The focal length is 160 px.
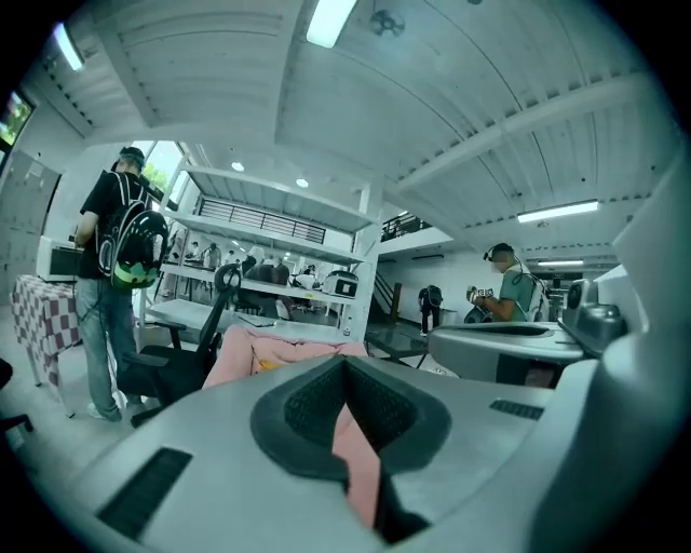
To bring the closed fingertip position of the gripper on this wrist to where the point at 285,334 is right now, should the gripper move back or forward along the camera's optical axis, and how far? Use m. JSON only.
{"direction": "forward", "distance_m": 1.207}

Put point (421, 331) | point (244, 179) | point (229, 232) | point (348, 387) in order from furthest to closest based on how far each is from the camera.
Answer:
point (421, 331) > point (229, 232) > point (244, 179) > point (348, 387)

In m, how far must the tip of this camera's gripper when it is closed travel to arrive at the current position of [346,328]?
1.570

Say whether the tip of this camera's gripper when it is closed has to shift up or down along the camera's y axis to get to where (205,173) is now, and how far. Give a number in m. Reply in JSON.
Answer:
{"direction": "up", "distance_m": 0.884}

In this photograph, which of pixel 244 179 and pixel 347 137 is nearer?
pixel 244 179

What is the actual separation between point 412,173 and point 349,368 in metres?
2.545

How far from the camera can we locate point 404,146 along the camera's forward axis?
1.560 m

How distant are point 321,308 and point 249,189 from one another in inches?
144.07

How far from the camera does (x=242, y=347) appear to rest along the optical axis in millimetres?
571

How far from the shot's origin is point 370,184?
2036 millimetres

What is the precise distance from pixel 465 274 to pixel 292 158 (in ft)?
15.159

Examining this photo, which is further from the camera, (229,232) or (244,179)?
(229,232)

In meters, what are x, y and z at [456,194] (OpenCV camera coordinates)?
(1.760, -1.285, 2.126)

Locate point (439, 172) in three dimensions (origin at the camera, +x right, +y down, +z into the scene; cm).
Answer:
(114.5, -125.1, 160.1)

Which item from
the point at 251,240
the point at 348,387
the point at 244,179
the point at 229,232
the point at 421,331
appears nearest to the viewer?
the point at 348,387

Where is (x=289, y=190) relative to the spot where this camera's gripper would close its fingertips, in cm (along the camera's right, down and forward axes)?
(-46.0, -76.3, 111.3)

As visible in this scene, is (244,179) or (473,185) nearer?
(244,179)

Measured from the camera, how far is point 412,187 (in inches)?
81.80

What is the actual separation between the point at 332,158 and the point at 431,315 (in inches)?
140.35

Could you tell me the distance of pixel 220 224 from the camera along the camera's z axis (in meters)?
1.021

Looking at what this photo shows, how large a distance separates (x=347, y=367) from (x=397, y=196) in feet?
8.676

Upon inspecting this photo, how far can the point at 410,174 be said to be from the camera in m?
1.976

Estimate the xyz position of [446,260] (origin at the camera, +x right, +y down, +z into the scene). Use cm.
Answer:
(295.8, -44.7, 428.4)

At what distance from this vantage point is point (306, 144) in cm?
172.5

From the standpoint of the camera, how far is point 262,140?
1.518 m

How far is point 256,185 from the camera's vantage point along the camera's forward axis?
3.781ft

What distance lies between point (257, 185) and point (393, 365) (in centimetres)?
152.6
